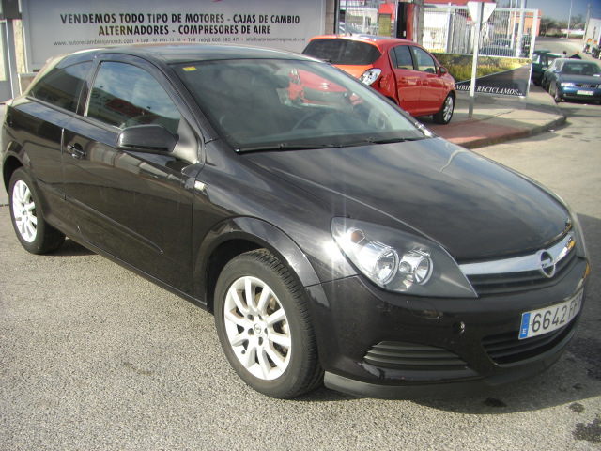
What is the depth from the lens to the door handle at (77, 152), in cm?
376.6
